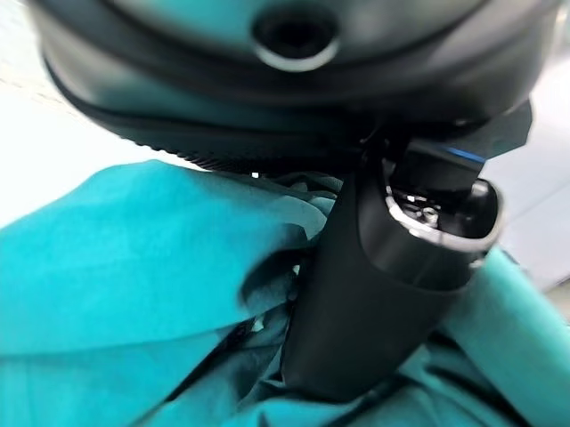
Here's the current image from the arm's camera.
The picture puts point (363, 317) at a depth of three inches.
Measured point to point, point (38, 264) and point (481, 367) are five inches apart.
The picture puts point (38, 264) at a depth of three inches.
